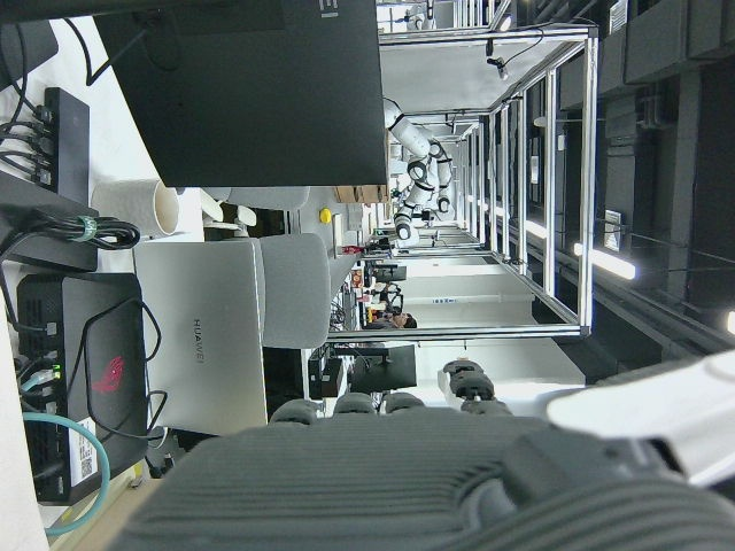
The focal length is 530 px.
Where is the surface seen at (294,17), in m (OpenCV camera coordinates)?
(-0.081, -0.285, 0.578)

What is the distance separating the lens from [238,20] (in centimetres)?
57.4

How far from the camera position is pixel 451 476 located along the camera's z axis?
0.087 metres

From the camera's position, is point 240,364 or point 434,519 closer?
point 434,519

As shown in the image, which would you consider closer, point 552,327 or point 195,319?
point 195,319

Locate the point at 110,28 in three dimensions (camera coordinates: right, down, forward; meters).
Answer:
(-0.303, -0.295, 0.623)

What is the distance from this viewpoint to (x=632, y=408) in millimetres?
139

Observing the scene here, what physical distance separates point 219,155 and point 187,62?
0.125m

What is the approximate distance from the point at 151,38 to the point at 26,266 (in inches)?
12.05

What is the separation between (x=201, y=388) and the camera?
843 millimetres

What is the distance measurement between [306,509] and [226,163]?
689 mm

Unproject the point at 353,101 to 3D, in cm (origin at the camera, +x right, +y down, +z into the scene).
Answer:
(-1.9, -21.5, 64.2)

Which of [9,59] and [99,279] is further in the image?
[99,279]

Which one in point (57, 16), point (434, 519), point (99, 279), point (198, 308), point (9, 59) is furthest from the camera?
point (198, 308)

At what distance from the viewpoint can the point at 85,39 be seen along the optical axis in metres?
0.709

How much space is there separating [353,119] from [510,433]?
0.605 metres

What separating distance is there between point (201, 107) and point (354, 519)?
66.6 cm

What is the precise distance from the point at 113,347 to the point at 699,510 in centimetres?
75.2

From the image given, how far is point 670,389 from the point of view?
146mm

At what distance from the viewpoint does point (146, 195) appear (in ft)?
2.356

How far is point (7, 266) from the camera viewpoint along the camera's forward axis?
60.5 centimetres

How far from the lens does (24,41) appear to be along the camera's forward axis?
0.597 metres

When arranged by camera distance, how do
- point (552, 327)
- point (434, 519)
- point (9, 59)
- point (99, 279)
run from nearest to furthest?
point (434, 519) → point (9, 59) → point (99, 279) → point (552, 327)
